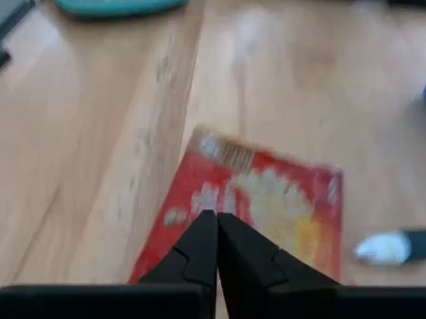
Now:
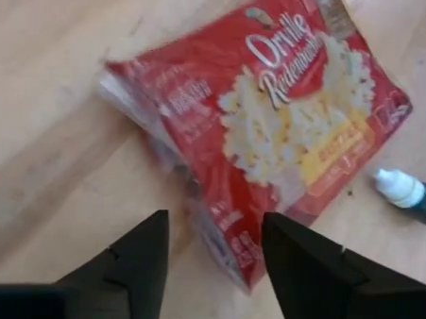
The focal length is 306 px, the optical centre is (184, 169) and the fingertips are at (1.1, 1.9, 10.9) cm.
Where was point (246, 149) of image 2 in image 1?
out of view
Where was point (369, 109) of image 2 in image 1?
[307, 208]
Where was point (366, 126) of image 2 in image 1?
[316, 225]
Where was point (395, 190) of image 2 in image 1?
[381, 256]
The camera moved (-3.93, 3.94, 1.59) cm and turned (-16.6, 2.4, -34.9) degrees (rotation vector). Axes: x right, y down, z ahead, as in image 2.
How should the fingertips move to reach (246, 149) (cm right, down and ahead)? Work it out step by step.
In image 1: out of view, so can't triangulate
Depth ≈ 11.5 cm
Right of the camera = (x − centre x) × depth / focal length = (246 − 184) × 11.5 / 306 = 2.3 cm
Down from the camera = (y − centre y) × depth / focal length = (149 − 169) × 11.5 / 306 = -0.8 cm
Offset = (right, down, depth) − fingertips = (2.3, -0.8, 11.5) − (1.1, 1.9, 10.9) = (1.2, -2.7, 0.6) cm
If I closed now, would that point be between the fingertips? no
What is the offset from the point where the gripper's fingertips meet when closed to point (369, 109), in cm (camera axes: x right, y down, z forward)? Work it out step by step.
In image 1: (307, 208)
Lens distortion: small
Without the rotation = (307, 208) rotated by (16.6, -2.4, 34.9) degrees = (273, 182)
Parallax in x = 273 − 369 = -96 px
Pixels from centre = 273 − 184 = 89 px
Depth = (focal length × move right − pixels from centre × move ahead) / parallax = (306 × (-3.93) − 89 × 1.59) / (-96) = (-1202.58 − 141.51) / (-96) = -1344.09 / (-96) = 14.0 cm
Right of the camera = (x − centre x) × depth / focal length = (369 − 184) × 14.0 / 306 = 8.5 cm
Down from the camera = (y − centre y) × depth / focal length = (109 − 169) × 14.0 / 306 = -2.7 cm
Offset = (right, down, depth) − fingertips = (8.5, -2.7, 14.0) − (1.1, 1.9, 10.9) = (7.4, -4.6, 3.1) cm
If I closed now, would that point be between the fingertips? no
